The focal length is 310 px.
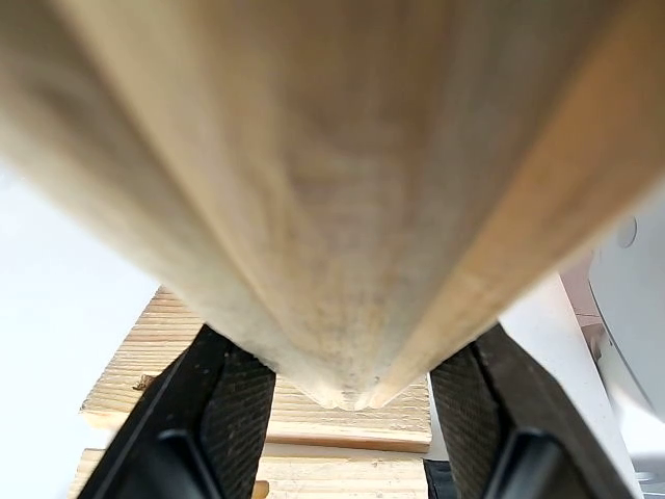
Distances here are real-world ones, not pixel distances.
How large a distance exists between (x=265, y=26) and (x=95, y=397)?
0.218 m

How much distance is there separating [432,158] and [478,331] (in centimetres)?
4.0

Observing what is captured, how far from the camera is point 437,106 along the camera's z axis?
0.034m

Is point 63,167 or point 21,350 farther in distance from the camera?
point 21,350

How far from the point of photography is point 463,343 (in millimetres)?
66

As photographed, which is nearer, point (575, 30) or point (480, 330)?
point (575, 30)

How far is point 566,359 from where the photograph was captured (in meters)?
0.258

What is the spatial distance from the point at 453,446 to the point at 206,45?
0.085m

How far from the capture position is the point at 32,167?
0.134 ft

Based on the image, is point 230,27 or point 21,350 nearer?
point 230,27

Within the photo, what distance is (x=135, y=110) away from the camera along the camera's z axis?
36 millimetres

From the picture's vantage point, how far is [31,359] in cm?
28.9

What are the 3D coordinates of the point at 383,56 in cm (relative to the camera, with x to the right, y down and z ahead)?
(0.4, -2.1, 3.1)

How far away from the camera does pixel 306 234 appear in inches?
1.72

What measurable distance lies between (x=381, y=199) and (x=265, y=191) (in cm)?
1.5

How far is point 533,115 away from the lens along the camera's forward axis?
34 millimetres

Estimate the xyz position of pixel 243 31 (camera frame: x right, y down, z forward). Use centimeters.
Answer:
(-0.9, -2.3, 3.1)

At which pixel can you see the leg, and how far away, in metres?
(343, 176), 0.038 metres
